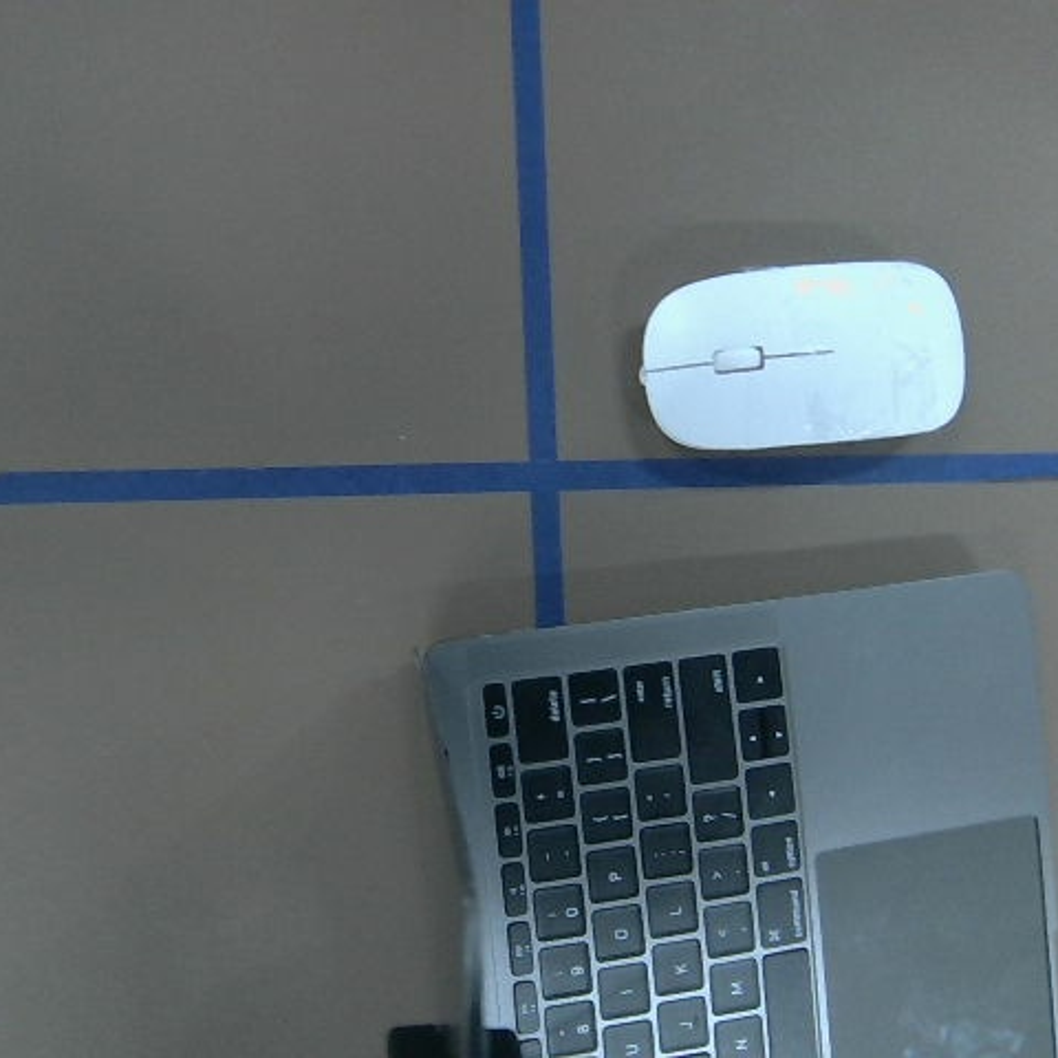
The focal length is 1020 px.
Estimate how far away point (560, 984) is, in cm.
31.0
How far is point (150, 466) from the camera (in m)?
0.32
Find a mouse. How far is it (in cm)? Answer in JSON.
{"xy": [799, 353], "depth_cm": 33.3}
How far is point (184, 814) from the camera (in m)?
0.33
